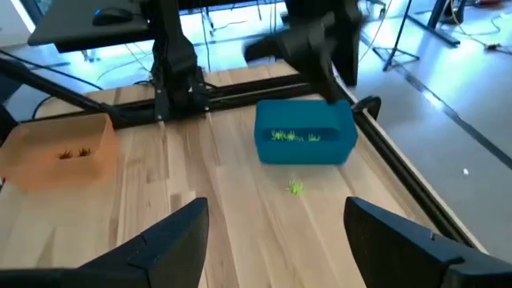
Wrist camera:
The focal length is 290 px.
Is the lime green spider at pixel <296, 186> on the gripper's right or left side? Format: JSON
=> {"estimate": "right"}
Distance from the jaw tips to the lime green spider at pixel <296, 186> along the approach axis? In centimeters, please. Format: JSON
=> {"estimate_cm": 37.0}
